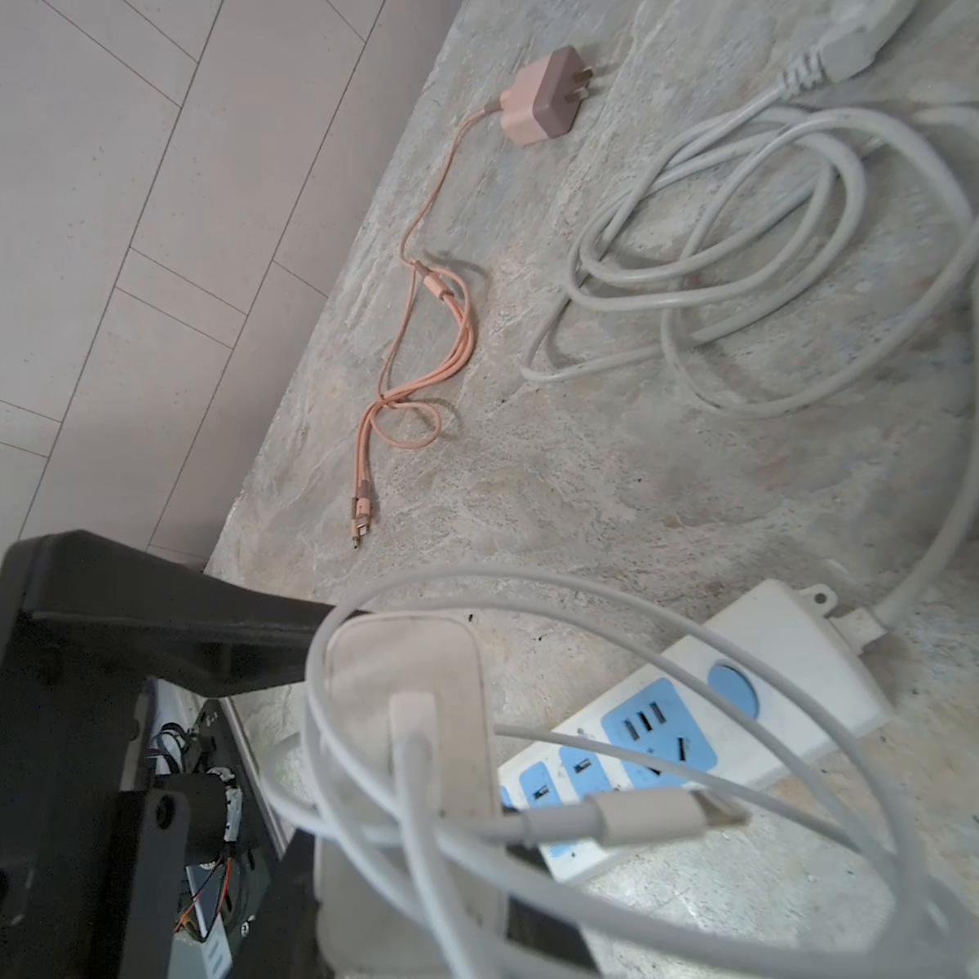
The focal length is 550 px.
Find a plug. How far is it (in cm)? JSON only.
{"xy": [539, 104], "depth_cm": 35.9}
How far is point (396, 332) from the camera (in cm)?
46.0
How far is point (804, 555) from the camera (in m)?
0.22
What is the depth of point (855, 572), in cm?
20.6
